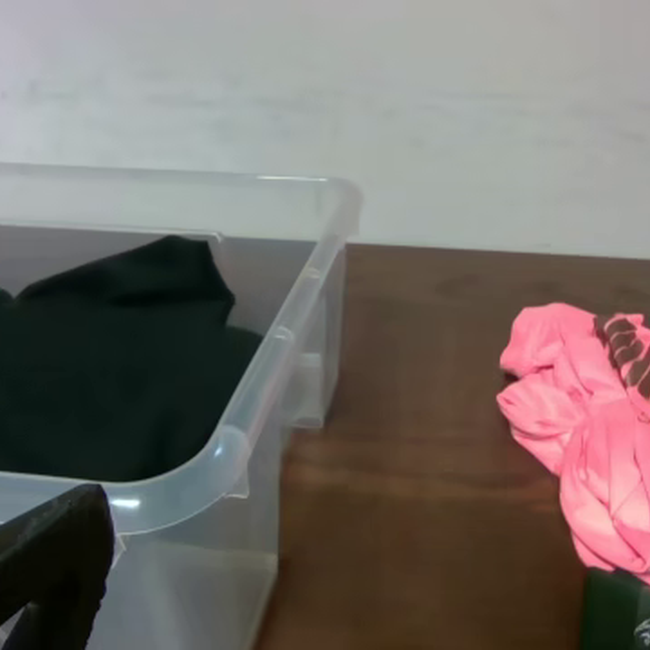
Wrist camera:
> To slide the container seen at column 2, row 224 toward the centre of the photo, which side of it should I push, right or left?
Left.
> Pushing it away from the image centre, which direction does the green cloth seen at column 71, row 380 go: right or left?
Left.
